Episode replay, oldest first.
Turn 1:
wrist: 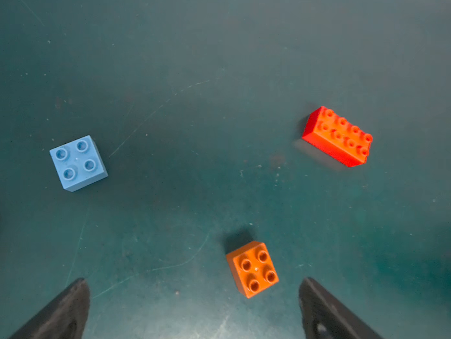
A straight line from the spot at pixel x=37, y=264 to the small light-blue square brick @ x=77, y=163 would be 3 inches long.
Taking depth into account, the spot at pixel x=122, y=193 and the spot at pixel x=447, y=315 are 14 inches apart.
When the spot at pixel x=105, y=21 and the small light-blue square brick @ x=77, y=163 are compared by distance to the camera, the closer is the small light-blue square brick @ x=77, y=163.
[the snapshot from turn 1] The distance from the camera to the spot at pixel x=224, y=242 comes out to 8 inches.
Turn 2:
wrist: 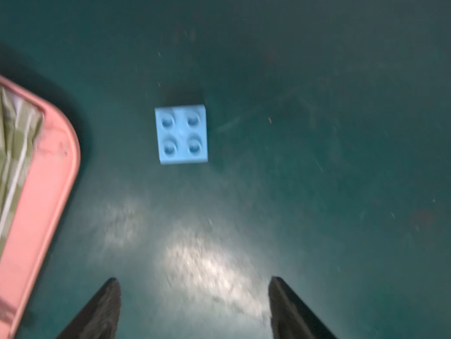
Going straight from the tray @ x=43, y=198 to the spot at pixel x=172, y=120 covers 5 inches.
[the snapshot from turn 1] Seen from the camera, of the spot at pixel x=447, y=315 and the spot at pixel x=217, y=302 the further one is the spot at pixel x=447, y=315.
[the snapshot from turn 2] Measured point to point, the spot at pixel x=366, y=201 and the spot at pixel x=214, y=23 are 6 inches apart.
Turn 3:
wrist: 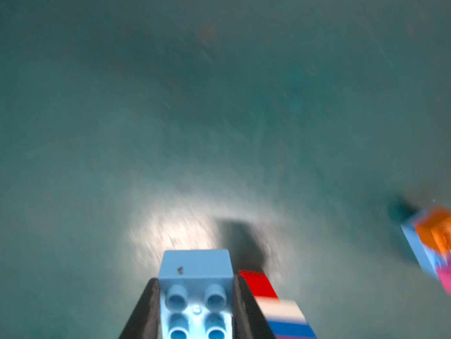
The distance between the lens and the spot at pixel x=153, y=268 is 9 inches.
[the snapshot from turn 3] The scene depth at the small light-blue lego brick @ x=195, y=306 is 3 inches.
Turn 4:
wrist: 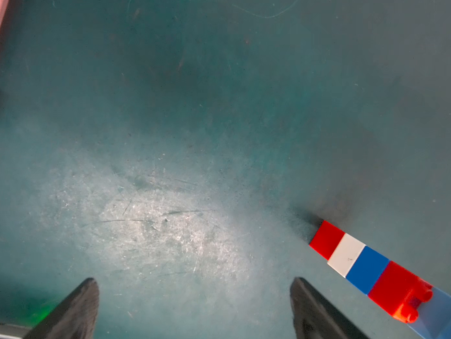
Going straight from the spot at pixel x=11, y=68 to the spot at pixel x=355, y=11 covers 11 inches.
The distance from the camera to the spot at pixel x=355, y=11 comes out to 8 inches.
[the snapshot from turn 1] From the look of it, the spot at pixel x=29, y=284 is 6 inches from the camera.
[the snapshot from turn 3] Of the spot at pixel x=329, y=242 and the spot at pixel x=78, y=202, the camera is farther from the spot at pixel x=329, y=242.
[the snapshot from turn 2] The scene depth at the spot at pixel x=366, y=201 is 7 inches.
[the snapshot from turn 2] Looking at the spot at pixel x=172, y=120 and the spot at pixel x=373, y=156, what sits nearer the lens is the spot at pixel x=172, y=120.
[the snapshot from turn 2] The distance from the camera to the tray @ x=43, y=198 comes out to 6 inches.
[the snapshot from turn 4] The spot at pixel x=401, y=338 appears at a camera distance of 14 inches.
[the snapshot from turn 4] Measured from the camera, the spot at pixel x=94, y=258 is 7 inches away.
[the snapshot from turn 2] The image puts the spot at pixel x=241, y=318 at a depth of 8 inches.
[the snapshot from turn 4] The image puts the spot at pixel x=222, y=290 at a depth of 9 inches.
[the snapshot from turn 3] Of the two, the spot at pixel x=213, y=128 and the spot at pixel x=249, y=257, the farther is the spot at pixel x=249, y=257.
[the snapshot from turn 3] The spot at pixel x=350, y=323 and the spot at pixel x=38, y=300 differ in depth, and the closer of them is the spot at pixel x=38, y=300.
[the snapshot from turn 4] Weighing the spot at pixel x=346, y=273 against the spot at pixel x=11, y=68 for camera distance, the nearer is the spot at pixel x=11, y=68.
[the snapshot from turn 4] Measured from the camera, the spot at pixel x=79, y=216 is 6 inches away.
